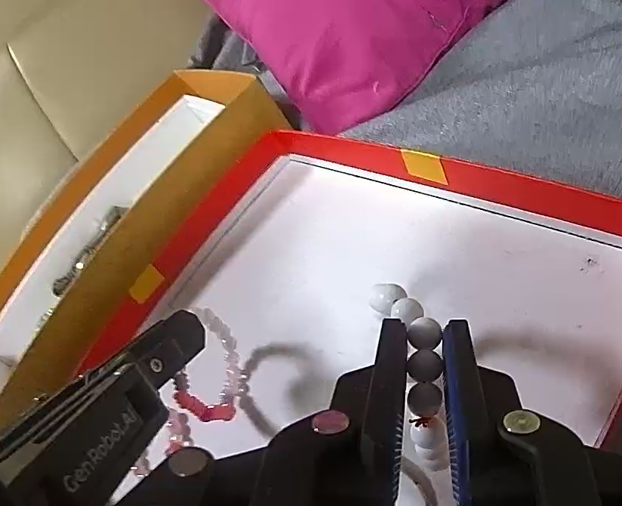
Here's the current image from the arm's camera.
[request] Depth-wise, which is further back, pixel column 78, row 245 or pixel column 571, row 244?
[reply] Pixel column 78, row 245
[request] Which is closer to where the photo was taken from, pixel column 341, row 77 or pixel column 226, row 374?
[reply] Pixel column 226, row 374
[request] Camera distance of pixel column 364, row 164 (cm)?
[reply] 25.8cm
[request] Please tell me the depth of pixel column 255, row 187 as seen from the camera. (Unit: cm)
[reply] 32.2cm
[request] Give an estimate of the distance between pixel column 226, row 374 and pixel column 341, row 77. (Unit: cm)
[reply] 21.1cm
[request] Tell me the distance from the viewpoint to pixel column 601, row 275. (Unit: cm)
[reply] 15.8cm
